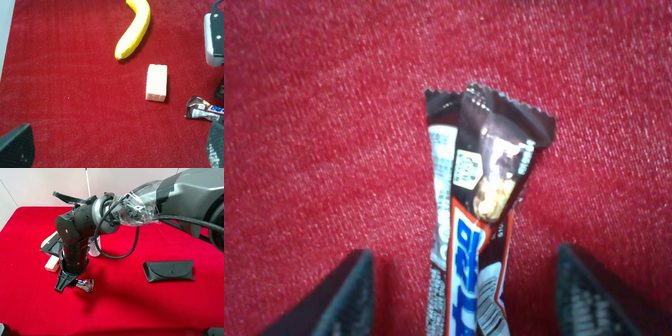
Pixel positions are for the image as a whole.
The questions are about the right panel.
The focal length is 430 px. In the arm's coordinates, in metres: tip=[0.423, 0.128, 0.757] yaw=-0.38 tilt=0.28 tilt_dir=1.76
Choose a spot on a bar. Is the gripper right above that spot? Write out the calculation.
Bar: at (480, 231)
Spot straight below the gripper: (458, 274)
Gap right in the image: about 0.006 m
Gap up in the image: about 0.014 m
Image right, in the arm's axes = (cos(yaw), sin(yaw)) = (cos(-0.38), sin(-0.38)) = (0.929, -0.371)
Image up, in the arm's axes = (-sin(yaw), cos(yaw)) = (0.371, 0.929)
Move = gap right * image right + gap up * image up = 0.006 * (0.929, -0.371) + 0.014 * (0.371, 0.929) = (0.011, 0.011) m
New position = tip + move = (0.423, 0.128) + (0.011, 0.011) = (0.434, 0.139) m
Length of the move = sqrt(0.011^2 + 0.011^2) = 0.016 m
Lined up (within 0.02 m)? 0.016 < 0.02, so yes
